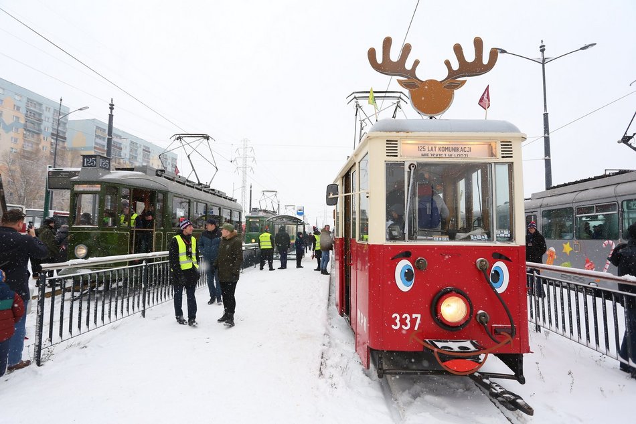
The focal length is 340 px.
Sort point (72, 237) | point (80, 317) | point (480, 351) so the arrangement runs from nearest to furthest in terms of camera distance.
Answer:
point (480, 351), point (80, 317), point (72, 237)

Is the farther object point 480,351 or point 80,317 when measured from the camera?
point 80,317

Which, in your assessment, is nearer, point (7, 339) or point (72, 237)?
point (7, 339)

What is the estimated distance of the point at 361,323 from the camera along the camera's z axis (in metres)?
4.03

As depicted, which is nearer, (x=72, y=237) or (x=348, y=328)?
(x=348, y=328)

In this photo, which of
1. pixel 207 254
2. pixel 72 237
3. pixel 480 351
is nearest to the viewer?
pixel 480 351

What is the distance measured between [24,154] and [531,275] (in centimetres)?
5379

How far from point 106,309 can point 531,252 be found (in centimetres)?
905

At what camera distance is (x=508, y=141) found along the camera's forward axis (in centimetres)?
353

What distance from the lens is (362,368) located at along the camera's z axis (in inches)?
171

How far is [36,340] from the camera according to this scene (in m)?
4.11

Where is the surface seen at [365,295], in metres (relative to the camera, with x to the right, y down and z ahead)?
(0.52, 0.90, 3.72)

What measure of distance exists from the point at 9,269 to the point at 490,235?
526 centimetres

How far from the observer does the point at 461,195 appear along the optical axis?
374 centimetres

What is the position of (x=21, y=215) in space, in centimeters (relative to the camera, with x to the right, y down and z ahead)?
(-346, 4, 401)

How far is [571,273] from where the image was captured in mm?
4539

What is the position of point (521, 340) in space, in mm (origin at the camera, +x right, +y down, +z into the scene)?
(1994, 1265, 3375)

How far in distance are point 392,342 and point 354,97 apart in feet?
17.1

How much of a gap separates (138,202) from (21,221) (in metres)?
6.53

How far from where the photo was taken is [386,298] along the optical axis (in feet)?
11.2

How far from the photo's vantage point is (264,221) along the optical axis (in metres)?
21.8

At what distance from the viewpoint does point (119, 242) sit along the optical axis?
9164mm

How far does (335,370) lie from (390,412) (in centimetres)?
111
